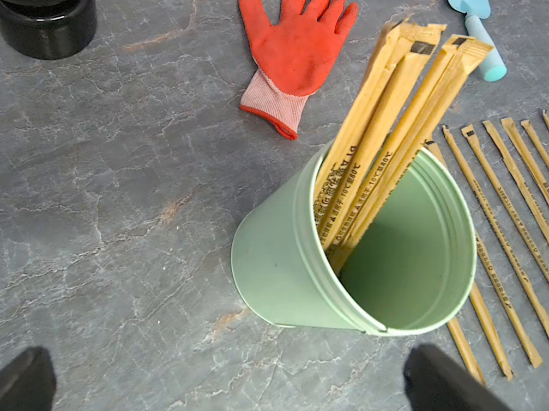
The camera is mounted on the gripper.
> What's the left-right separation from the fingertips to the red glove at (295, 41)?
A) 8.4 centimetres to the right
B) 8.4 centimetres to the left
A) 8.4 centimetres to the right
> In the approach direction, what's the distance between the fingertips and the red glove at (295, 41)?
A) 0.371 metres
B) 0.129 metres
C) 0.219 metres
A) 0.371 metres
